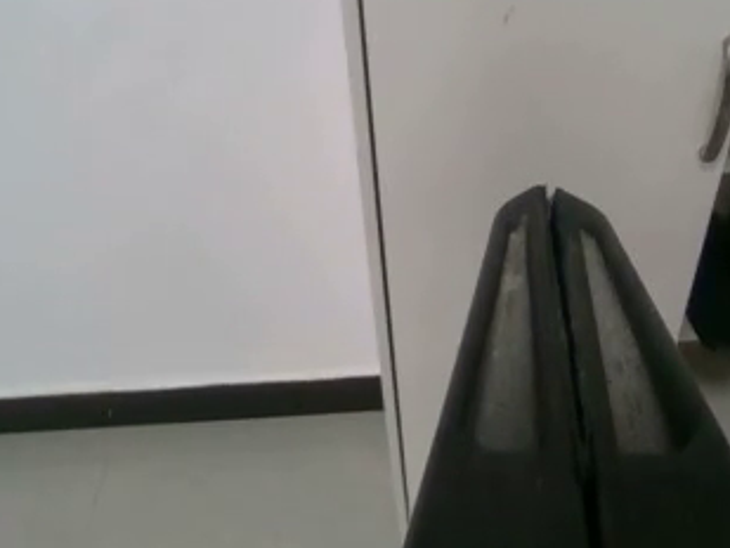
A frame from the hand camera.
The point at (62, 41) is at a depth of 76.8 centimeters.
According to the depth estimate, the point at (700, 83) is 46.3 centimeters from the camera.
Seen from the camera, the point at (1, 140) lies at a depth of 84.8 centimeters.
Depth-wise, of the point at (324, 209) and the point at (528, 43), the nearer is the point at (528, 43).
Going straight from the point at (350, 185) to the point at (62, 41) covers 30.9 centimeters.
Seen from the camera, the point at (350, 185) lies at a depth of 87.1 centimeters.
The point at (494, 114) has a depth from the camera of 47.6 centimeters.
